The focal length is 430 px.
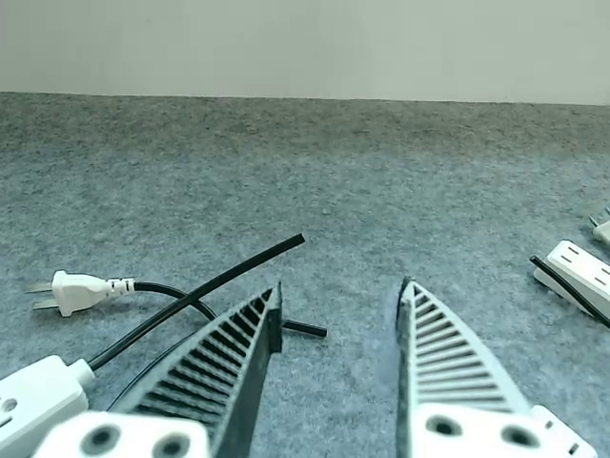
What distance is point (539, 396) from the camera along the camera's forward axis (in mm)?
224

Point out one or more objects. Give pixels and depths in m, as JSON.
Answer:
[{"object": "socket", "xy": [32, 400], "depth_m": 0.179}, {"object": "loose plug", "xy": [81, 287], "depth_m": 0.230}]

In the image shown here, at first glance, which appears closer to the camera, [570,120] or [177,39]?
[177,39]

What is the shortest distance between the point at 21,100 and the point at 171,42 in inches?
5.84

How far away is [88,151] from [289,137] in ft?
0.549

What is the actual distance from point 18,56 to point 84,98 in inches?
2.54

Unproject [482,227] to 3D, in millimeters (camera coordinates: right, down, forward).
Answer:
(132, -2, 321)

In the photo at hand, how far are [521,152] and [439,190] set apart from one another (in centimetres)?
11.6

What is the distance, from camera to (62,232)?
0.921 ft

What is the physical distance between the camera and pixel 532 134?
0.435 meters

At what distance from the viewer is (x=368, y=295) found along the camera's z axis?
0.865ft

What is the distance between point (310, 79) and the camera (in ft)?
1.433

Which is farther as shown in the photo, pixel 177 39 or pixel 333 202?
pixel 177 39

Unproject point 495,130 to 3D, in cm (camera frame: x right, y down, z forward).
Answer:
(19.0, -10.1, 43.3)

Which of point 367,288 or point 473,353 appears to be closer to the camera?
point 473,353

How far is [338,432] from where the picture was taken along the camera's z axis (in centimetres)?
20.1

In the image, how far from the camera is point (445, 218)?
0.325 m

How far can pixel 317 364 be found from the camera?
0.225 meters
